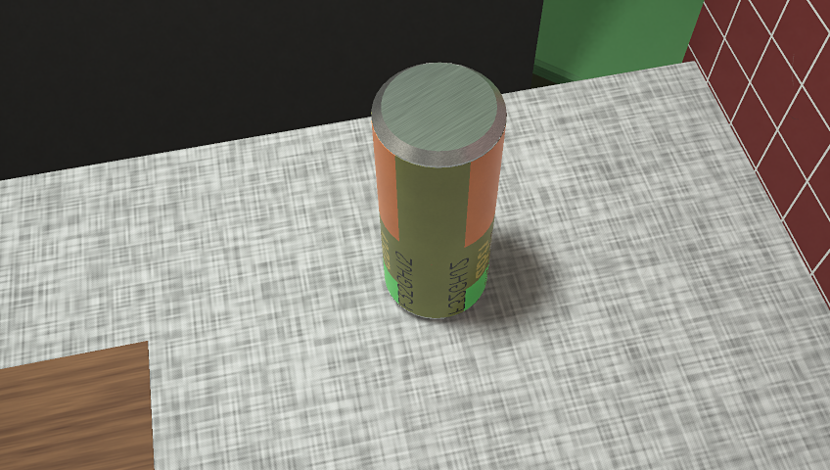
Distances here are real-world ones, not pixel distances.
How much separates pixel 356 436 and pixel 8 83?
0.593 meters

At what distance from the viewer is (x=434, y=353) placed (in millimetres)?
417

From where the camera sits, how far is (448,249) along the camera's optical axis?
0.367m

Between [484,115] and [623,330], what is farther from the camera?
[623,330]

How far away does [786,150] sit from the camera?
1.439 ft

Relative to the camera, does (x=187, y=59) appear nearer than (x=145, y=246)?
No

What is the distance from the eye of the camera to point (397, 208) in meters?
0.350

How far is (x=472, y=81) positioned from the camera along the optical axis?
0.333 meters

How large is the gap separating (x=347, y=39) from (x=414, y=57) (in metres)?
0.079

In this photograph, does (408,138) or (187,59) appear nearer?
(408,138)

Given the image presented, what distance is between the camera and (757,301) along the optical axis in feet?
1.412

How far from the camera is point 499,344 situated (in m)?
0.419

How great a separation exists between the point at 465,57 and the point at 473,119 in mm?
602

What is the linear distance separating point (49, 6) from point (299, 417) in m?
0.518

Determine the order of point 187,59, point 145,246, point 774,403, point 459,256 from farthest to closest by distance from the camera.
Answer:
point 187,59 > point 145,246 > point 774,403 > point 459,256

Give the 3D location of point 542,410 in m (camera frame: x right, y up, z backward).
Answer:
(0.061, -0.083, -0.400)

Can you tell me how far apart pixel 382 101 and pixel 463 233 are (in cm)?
6.9

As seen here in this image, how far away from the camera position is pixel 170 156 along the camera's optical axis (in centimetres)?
48.5

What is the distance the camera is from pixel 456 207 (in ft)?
1.118

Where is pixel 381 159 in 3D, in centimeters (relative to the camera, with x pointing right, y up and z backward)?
(-1.3, 3.0, -33.4)

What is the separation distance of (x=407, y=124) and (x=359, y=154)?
0.165 metres

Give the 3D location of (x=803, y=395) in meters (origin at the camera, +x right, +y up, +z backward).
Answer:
(0.185, -0.076, -0.403)

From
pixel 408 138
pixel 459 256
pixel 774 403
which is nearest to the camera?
pixel 408 138
